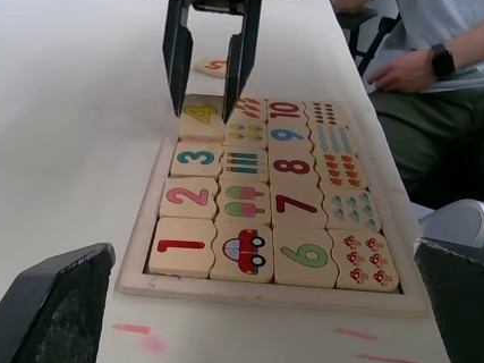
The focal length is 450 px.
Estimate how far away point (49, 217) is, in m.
0.221
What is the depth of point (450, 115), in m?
0.874
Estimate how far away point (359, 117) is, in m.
0.333
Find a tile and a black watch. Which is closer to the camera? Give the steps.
Tile: pixel (181, 252), depth ≈ 20.5 cm
Black watch: pixel (443, 65), depth ≈ 89.5 cm
Depths: 20.5 < 89.5
Closer to the camera: tile
